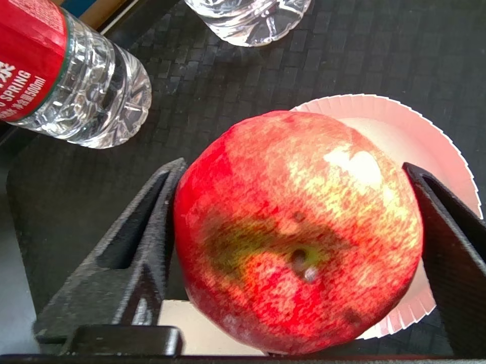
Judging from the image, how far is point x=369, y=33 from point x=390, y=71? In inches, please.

0.9

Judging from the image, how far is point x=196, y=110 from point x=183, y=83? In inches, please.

0.8

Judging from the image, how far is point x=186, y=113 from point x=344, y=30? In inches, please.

4.0

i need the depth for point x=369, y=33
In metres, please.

0.157

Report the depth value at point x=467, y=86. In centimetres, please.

13.4

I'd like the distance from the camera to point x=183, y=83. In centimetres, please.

20.7

